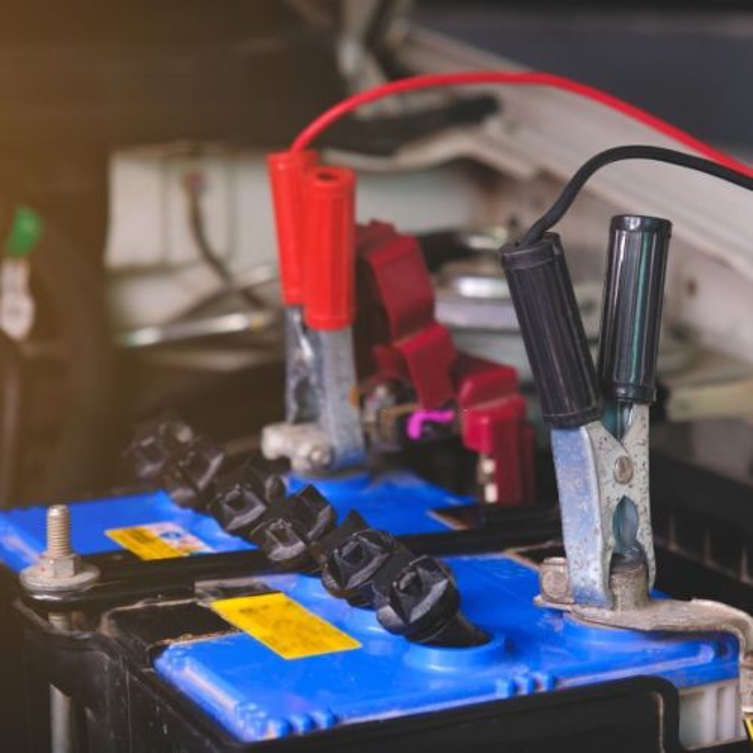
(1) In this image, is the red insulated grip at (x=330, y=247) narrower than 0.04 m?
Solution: Yes.
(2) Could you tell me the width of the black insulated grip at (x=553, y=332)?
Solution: Around 0.020 m.
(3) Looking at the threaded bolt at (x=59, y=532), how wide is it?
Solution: Around 0.008 m.
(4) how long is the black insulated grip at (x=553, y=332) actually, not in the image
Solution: Around 0.061 m.
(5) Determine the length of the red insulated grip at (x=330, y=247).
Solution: Around 0.062 m.
